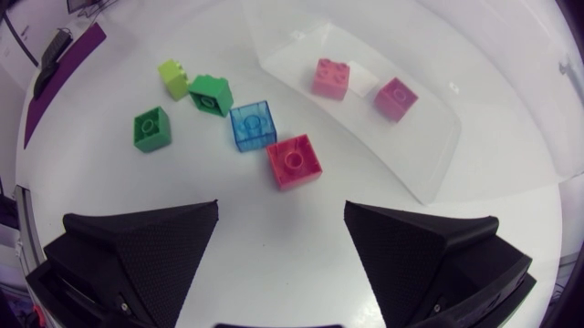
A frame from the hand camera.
**What's the range from the camera to the spot at pixel x=404, y=147 in m?**
0.176 m.

**What's the z-distance of the spot at pixel x=164, y=216 from the camera in m?**
0.061 m.

**If you stretched a string from the spot at pixel x=206, y=63 straight to the loose brick at x=294, y=159, how long would it be in m?**
0.159 m.

**depth of the loose brick at x=294, y=159
Measure in m.**
0.152 m.

**Say how much deeper the spot at pixel x=132, y=101 sits than the spot at pixel x=303, y=154. Measure in m.**
0.043 m.

**Is the spot at pixel x=180, y=61 farther from the camera than the spot at pixel x=264, y=299?**
Yes.

**How far away from the viewer does the spot at pixel x=206, y=63 sit in m?**
0.213 m.

